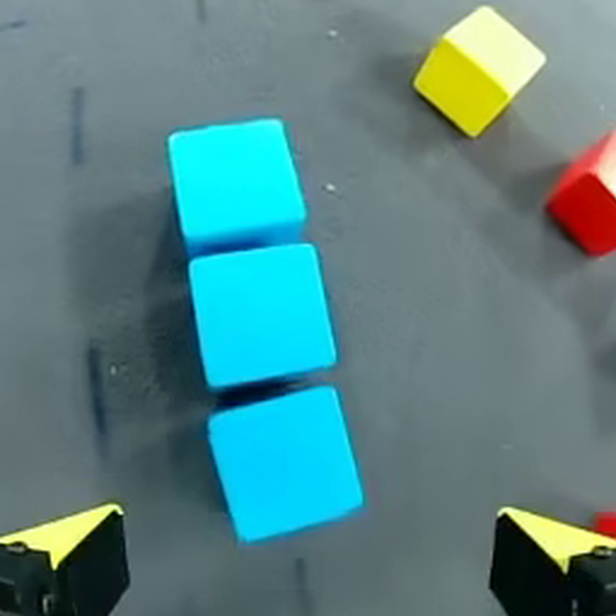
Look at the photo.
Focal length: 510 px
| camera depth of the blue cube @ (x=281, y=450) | 4.3 inches. |
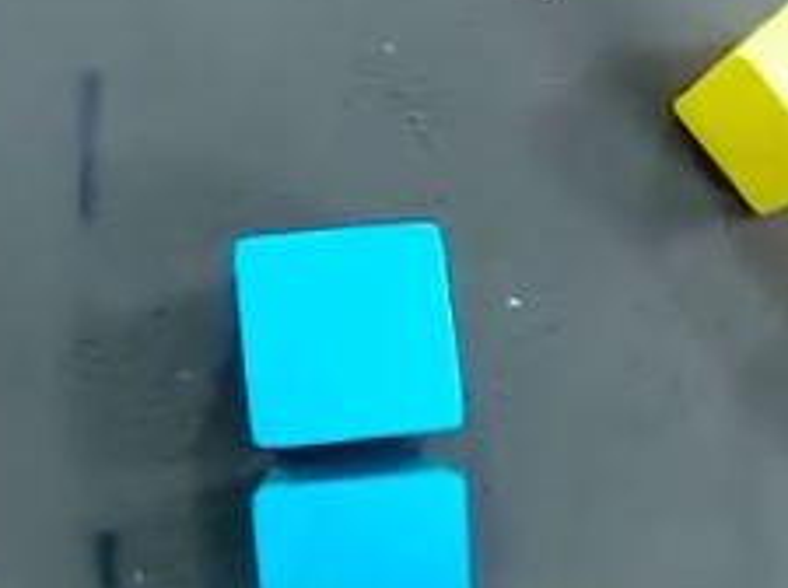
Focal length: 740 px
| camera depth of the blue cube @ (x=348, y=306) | 4.0 inches. |
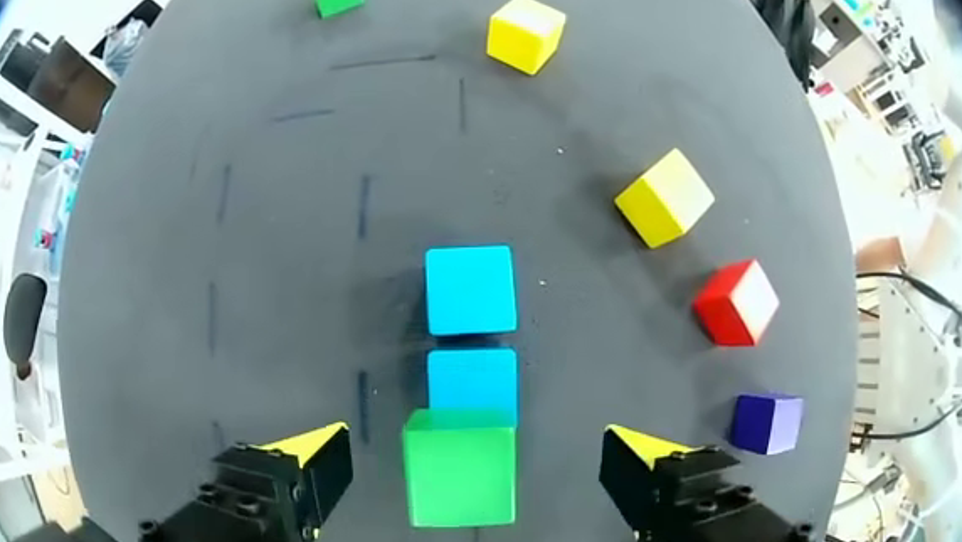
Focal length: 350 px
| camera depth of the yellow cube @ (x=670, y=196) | 5.1 inches. |
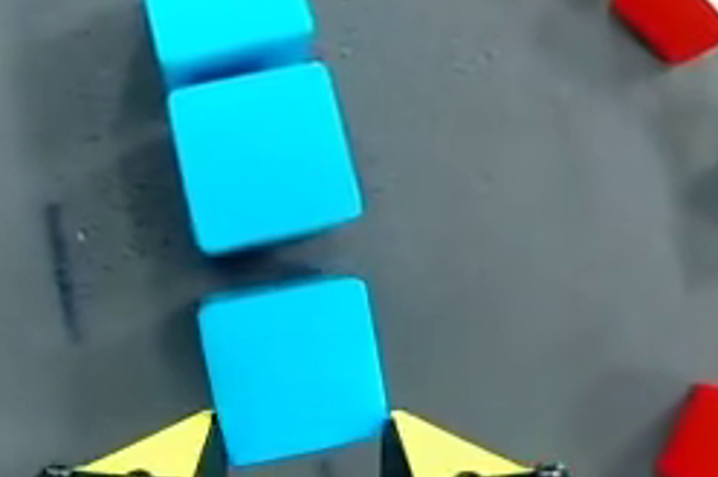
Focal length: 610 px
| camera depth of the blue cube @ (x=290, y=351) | 4.0 inches. |
